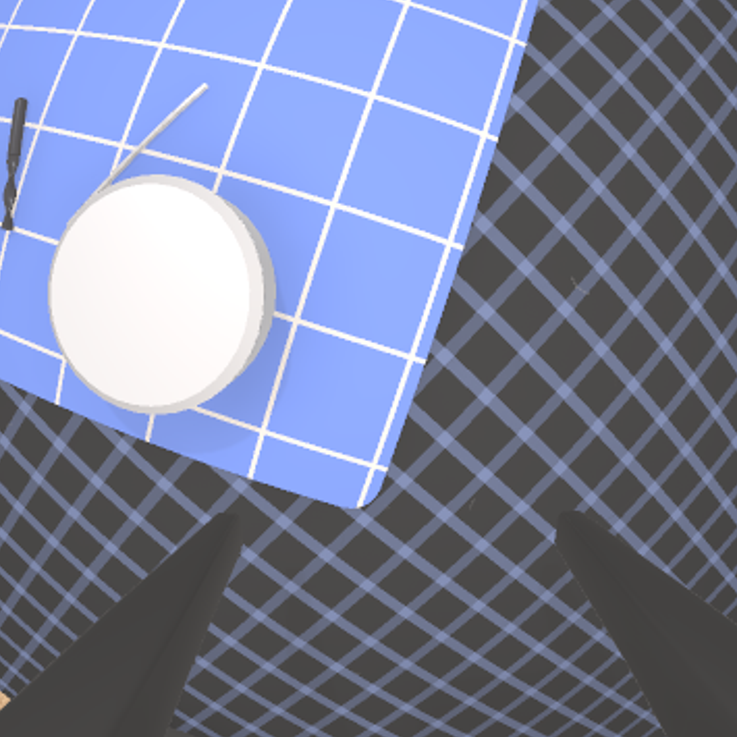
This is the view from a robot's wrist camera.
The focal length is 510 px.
Looking down the gripper's axis, the fingertips are behind the point at (113, 92) by 0.060 meters.
The axial distance from the jaws to the drill bit located at (13, 160) is 0.054 meters.
Going by the hand-eye camera, the hand must shift toward the drill bit located at (13, 160) up.
To line the gripper up with the can, it needs to move 0.080 meters to the left.
Moving straight along its axis, the tool tip reaches the level of the can after 0.026 meters.
The forward offset of the driver bit located at (160, 127) from the gripper's fingertips along the approach axis is 0.058 meters.
Centering the tool tip on the drill bit located at (13, 160) calls for a sideways translation of 0.170 meters to the left.
